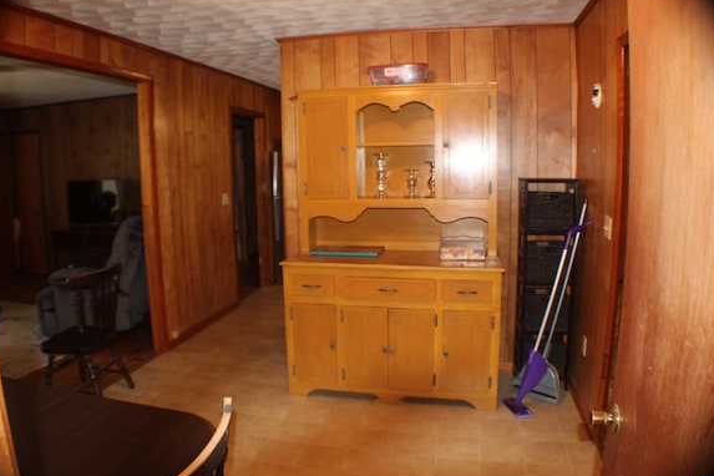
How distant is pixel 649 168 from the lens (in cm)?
84

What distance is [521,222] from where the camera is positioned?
3056 millimetres

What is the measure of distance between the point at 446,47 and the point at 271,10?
1.21 meters

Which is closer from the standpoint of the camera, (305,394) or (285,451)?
(285,451)

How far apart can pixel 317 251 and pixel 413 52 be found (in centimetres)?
154

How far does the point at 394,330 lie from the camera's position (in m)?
2.89

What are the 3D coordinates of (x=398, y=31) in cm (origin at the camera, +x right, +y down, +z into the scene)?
(29, -144, 325)

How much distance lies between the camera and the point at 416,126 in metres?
3.23

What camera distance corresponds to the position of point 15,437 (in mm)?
1263

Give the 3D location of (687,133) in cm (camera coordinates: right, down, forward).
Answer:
(49, -15, 70)

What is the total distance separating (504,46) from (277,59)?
6.43 feet

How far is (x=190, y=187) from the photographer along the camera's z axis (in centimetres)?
420

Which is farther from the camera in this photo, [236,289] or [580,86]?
[236,289]

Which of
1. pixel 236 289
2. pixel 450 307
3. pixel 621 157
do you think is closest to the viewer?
pixel 621 157

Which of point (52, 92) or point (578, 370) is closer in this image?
point (578, 370)

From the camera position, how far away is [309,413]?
2866 mm

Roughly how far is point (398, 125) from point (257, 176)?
9.73ft

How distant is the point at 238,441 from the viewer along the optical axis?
8.41 feet

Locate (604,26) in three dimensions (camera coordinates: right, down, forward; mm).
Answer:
(1321, -1126, 2493)

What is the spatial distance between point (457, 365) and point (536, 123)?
170 cm

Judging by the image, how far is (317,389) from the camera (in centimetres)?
310

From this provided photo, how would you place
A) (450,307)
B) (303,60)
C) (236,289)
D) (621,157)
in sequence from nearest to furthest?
(621,157) < (450,307) < (303,60) < (236,289)

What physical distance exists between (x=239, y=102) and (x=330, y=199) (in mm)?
2471
